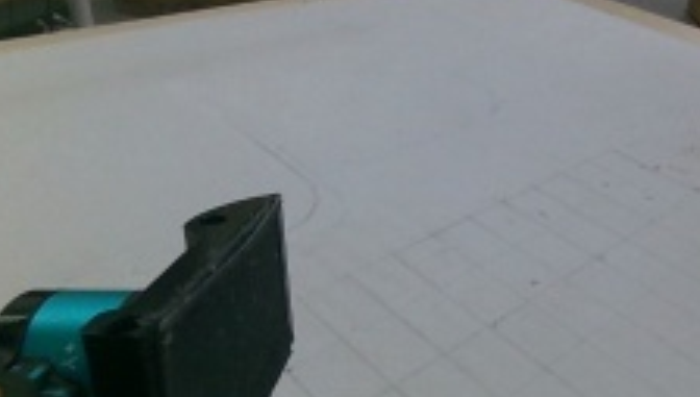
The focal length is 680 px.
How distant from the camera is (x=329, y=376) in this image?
19.7cm

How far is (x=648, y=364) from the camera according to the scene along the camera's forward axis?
197 mm

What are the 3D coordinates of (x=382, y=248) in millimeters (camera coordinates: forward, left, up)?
(248, -13, -18)

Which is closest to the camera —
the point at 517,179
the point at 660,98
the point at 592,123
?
the point at 517,179

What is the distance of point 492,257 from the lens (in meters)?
0.244

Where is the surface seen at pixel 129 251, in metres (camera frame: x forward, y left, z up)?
(0.248, 0.073, -0.018)

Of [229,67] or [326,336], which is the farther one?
[229,67]

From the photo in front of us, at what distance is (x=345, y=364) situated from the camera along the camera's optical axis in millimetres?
201

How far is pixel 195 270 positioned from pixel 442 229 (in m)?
0.185

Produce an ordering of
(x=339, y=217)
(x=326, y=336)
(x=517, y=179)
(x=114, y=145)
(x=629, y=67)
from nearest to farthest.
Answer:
1. (x=326, y=336)
2. (x=339, y=217)
3. (x=517, y=179)
4. (x=114, y=145)
5. (x=629, y=67)

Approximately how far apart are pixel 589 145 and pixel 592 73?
0.328ft

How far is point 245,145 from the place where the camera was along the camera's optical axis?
313 mm

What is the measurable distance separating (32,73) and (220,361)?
335 millimetres

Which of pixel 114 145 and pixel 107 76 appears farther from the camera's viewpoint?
pixel 107 76

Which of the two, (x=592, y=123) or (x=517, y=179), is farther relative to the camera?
(x=592, y=123)

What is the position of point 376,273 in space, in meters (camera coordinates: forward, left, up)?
(0.236, -0.010, -0.026)

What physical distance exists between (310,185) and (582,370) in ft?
0.445

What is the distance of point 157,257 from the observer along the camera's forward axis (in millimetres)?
244

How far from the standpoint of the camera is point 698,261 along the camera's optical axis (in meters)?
0.241

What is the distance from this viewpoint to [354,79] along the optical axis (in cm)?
37.8

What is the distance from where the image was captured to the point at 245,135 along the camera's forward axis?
12.64 inches

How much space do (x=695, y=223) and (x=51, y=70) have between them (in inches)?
12.76

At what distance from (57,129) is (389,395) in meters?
0.209
